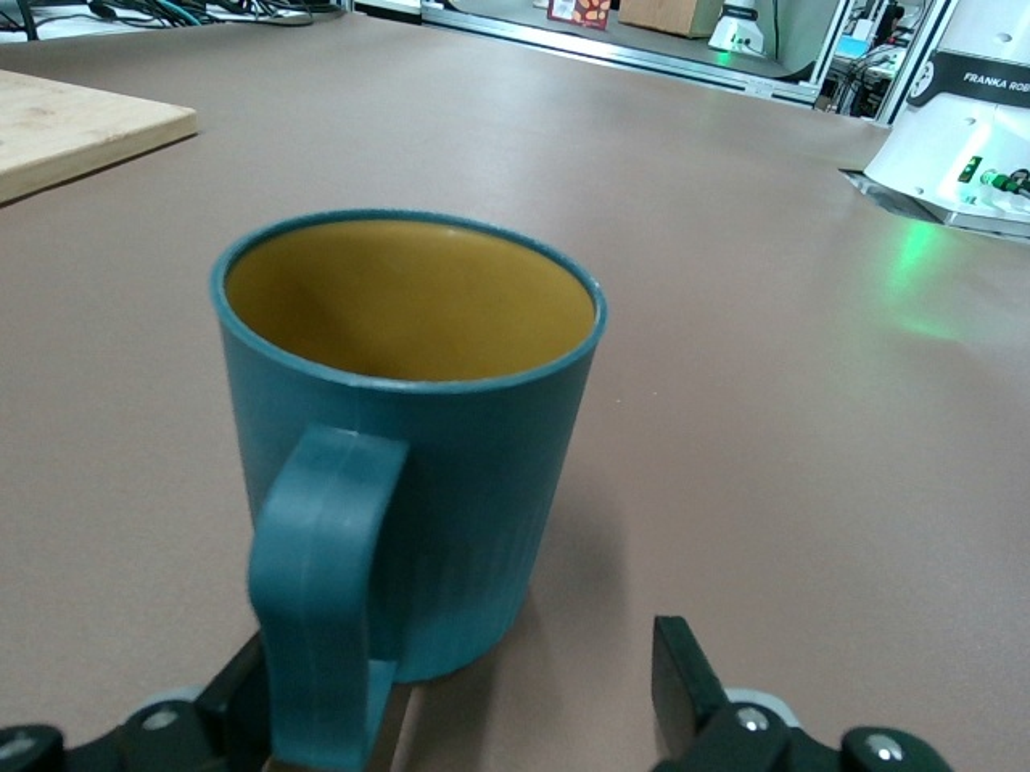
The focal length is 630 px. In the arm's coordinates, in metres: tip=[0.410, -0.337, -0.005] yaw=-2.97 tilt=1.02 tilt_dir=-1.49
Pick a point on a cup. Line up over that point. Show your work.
Cup: pixel (409, 349)
Where the gripper would land: (480, 628)
Error right in the image ≈ -0.028 m
Error up in the image ≈ 0.054 m
Image right, in the arm's axes = (cos(yaw), sin(yaw)) = (cos(-2.97), sin(-2.97)) = (-0.985, -0.171)
Image up, in the arm's axes = (-sin(yaw), cos(yaw)) = (0.171, -0.985)
Move = error right × image right + error up × image up = -0.028 × (-0.985, -0.171) + 0.054 × (0.171, -0.985) = (0.037, -0.048) m
Goal = tip + move = (0.410, -0.337) + (0.037, -0.048) = (0.447, -0.385) m
Length of the move = √(0.037² + (-0.048)²) = 0.061 m
Lined up before the move (within 0.02 m)? 0.061 ≥ 0.02, so no
